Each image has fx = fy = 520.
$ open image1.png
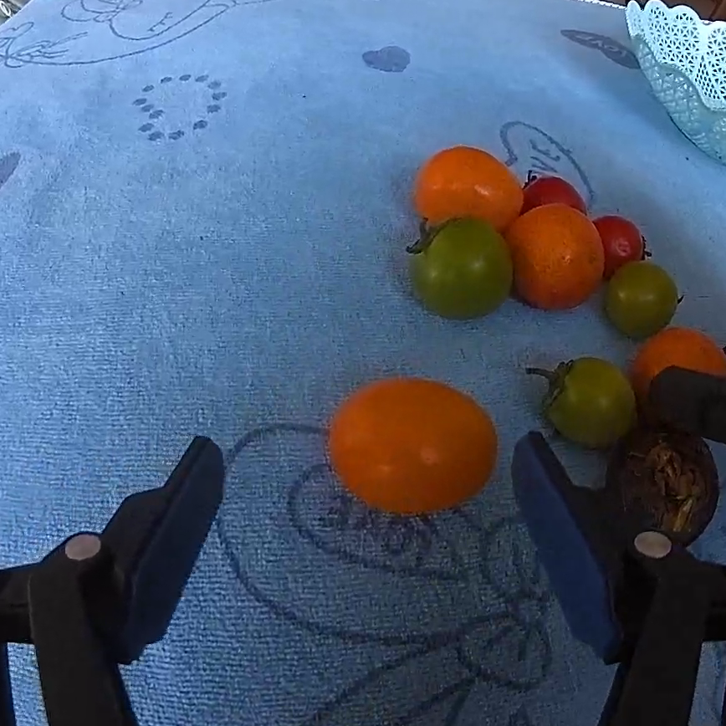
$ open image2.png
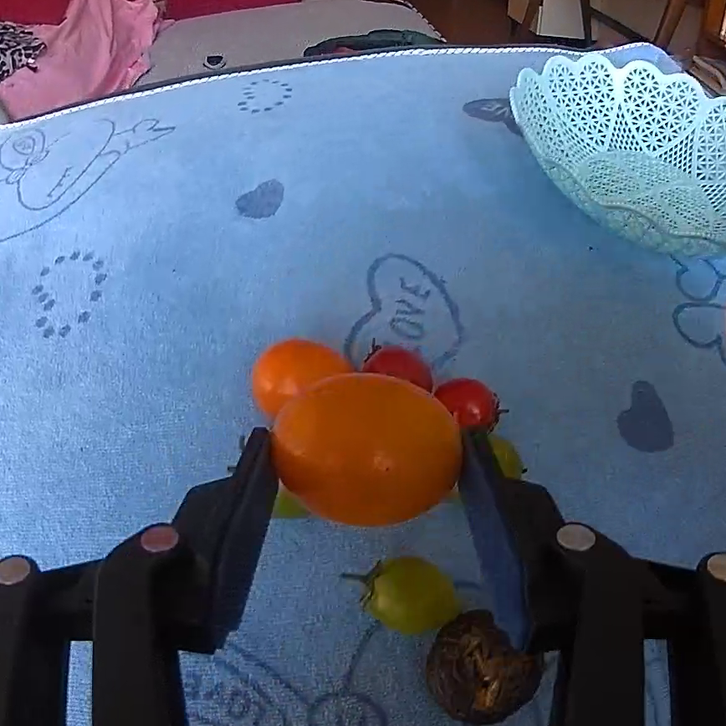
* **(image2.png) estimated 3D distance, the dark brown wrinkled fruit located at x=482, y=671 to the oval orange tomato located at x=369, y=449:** 9.2 cm.
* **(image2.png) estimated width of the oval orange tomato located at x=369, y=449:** 4.1 cm.
